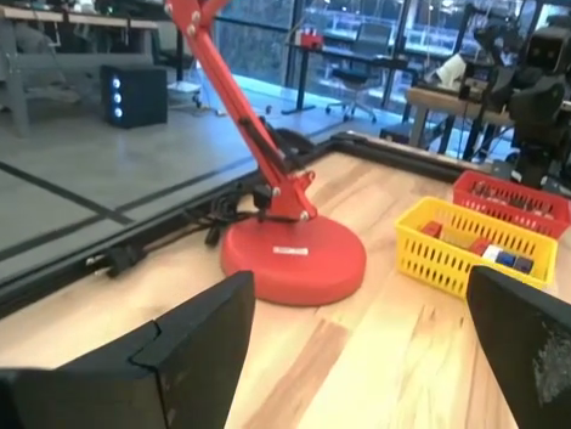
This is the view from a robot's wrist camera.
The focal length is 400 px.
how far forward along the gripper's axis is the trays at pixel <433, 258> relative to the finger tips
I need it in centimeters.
Around 25.8 cm
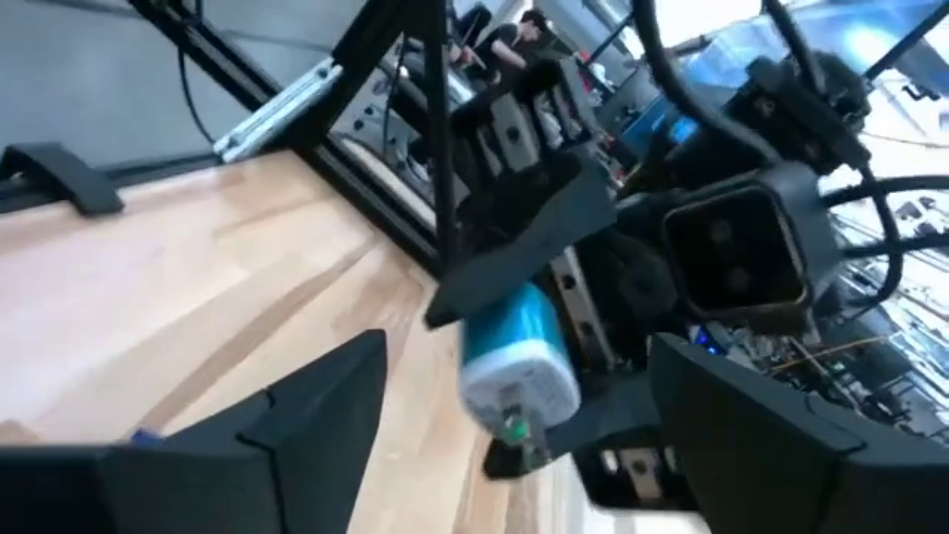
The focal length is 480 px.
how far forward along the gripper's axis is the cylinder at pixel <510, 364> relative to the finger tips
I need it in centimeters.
Around 1.3 cm
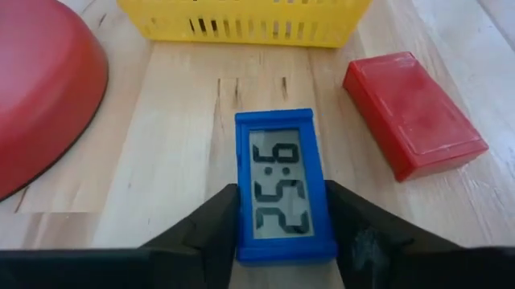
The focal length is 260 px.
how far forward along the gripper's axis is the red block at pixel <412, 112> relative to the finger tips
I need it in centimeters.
Around 1.1 cm
